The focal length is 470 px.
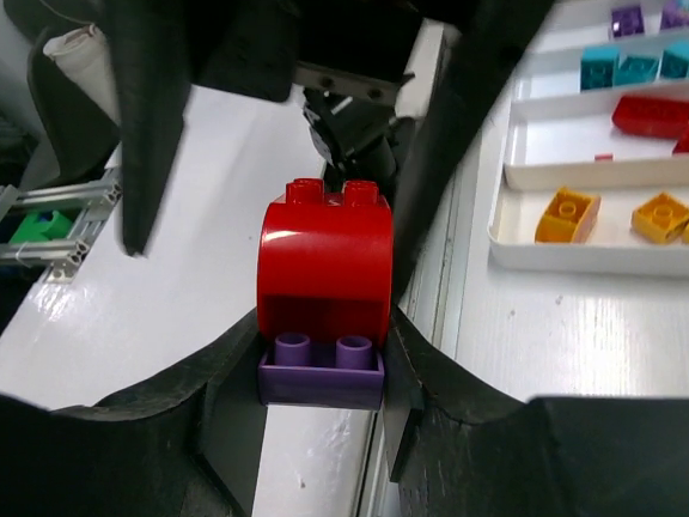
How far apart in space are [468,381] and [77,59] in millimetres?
849

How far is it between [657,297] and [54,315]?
72.9 centimetres

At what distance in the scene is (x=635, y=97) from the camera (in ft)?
1.499

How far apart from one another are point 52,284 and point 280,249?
29.02 inches

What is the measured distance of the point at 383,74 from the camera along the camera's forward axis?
182 mm

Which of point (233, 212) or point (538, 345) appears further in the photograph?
point (233, 212)

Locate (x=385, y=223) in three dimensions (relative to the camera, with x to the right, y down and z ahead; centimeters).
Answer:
(1.0, -0.9, 11.7)

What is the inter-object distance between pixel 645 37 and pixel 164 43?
53.7 cm

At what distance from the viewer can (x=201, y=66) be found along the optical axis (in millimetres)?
169

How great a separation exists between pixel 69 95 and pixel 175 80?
5.857 ft

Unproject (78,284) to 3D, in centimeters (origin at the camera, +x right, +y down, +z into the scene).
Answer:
(-39.0, 3.8, 68.3)

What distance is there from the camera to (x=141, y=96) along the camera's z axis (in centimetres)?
13.0

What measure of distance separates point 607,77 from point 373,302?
474 mm

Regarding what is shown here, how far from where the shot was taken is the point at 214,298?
1.849ft

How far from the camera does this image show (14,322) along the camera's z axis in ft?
2.269

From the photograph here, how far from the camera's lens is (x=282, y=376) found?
0.116 m

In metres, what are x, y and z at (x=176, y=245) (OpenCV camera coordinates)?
(-0.232, -0.017, 0.645)

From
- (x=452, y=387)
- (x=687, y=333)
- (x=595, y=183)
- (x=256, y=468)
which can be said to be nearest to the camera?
(x=452, y=387)

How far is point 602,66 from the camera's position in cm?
45.4

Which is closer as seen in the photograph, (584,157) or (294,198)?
(294,198)

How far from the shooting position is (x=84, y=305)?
2.139 feet

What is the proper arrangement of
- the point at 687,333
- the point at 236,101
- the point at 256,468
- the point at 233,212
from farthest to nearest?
the point at 236,101, the point at 233,212, the point at 687,333, the point at 256,468

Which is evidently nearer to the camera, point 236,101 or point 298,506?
point 298,506
